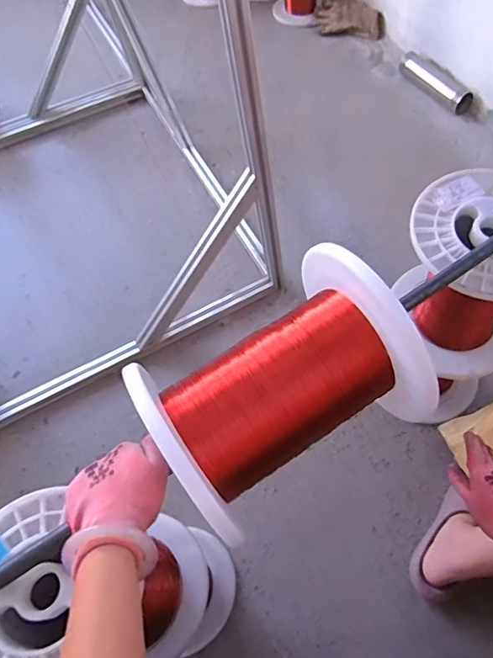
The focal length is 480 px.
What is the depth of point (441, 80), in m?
1.35
